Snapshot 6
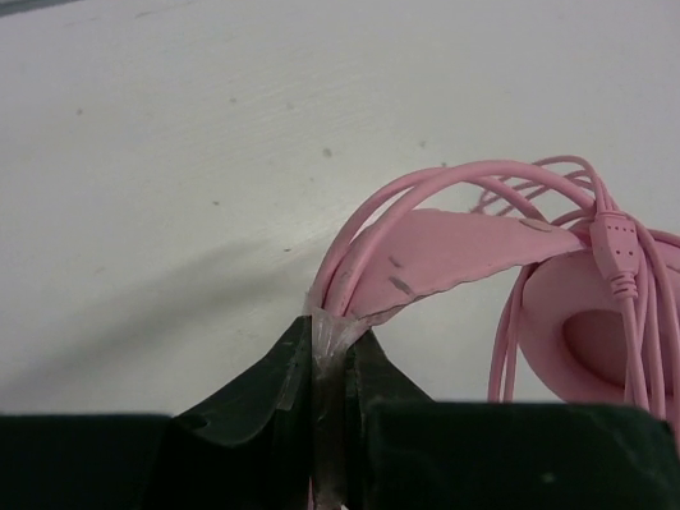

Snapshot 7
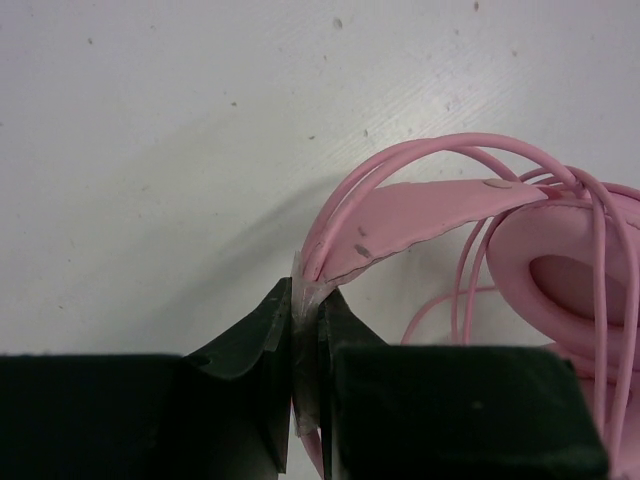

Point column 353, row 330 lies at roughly 0.09m from the camera.
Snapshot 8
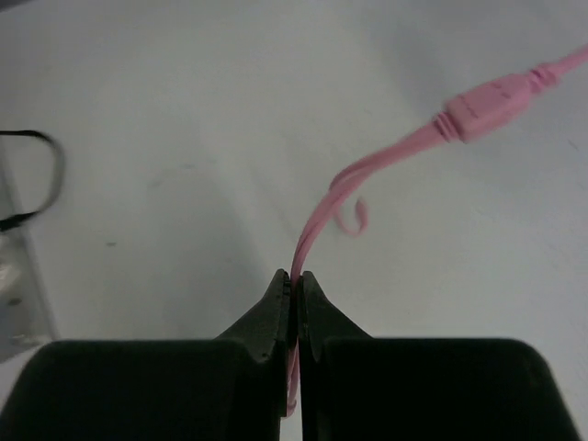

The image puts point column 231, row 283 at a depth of 0.30m.
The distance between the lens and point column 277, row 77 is 0.36m.
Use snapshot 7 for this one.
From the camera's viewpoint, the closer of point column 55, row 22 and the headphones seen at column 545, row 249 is the headphones seen at column 545, row 249.
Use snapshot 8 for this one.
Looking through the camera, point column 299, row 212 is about 0.31m away.
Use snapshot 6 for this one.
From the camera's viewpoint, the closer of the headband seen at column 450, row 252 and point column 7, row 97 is the headband seen at column 450, row 252.
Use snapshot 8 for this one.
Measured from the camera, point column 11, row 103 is 0.35m away.
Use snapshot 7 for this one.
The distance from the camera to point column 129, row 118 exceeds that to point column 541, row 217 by 0.12m.
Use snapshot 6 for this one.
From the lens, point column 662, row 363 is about 0.18m away.
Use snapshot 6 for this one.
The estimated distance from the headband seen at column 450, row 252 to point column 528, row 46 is 0.43m.
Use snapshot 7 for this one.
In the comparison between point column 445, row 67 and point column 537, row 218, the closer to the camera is point column 537, row 218.
